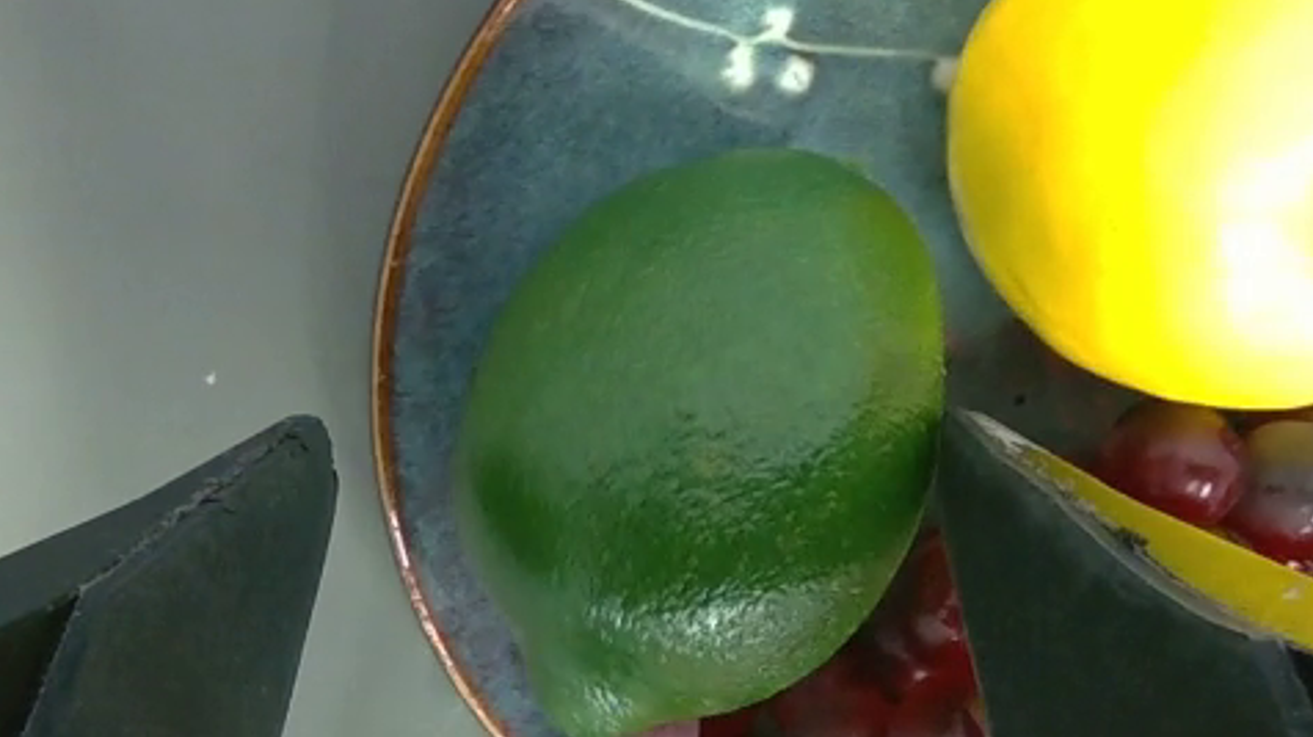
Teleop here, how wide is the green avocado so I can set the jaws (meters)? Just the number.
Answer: 0.068
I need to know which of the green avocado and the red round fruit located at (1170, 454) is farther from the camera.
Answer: red round fruit
